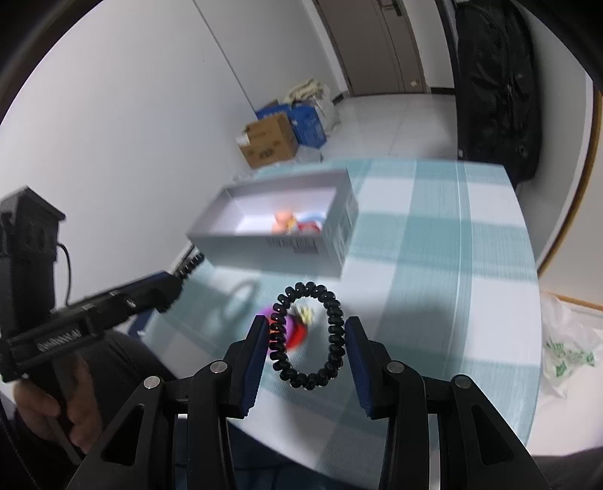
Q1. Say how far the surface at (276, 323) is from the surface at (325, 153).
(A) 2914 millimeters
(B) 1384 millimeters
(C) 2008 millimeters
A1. B

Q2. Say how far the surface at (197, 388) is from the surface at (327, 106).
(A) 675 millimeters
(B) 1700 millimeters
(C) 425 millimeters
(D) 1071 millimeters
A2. B

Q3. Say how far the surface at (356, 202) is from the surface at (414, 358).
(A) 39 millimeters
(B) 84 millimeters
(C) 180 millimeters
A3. C

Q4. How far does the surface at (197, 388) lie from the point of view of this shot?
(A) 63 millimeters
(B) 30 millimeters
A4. A

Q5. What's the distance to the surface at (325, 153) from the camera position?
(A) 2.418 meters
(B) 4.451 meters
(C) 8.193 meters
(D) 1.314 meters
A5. D

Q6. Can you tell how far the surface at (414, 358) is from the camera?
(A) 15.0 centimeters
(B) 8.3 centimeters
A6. A

